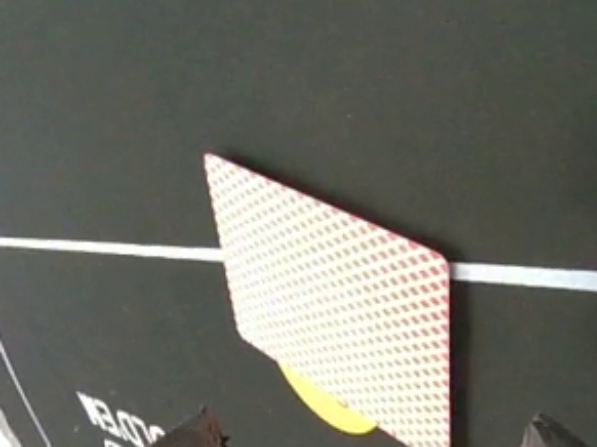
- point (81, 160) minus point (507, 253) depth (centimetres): 15.3
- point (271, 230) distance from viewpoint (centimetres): 21.6
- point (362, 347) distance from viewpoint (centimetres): 20.3
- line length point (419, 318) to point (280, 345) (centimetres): 6.7
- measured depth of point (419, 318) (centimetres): 18.0
